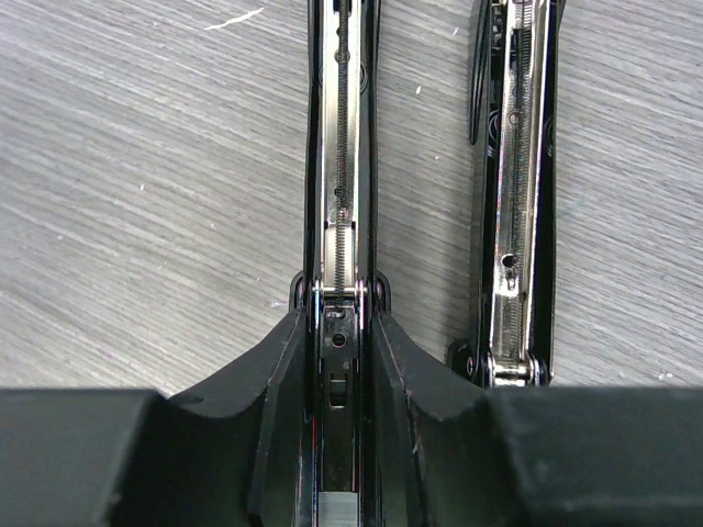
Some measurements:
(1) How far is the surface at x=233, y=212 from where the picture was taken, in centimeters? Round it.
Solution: 17
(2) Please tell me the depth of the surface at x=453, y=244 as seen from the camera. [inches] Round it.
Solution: 6
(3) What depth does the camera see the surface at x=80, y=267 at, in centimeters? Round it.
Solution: 18
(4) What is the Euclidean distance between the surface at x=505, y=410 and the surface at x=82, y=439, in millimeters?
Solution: 33
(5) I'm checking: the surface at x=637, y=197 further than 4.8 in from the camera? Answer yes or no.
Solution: yes
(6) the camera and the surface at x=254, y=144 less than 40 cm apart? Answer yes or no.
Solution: yes
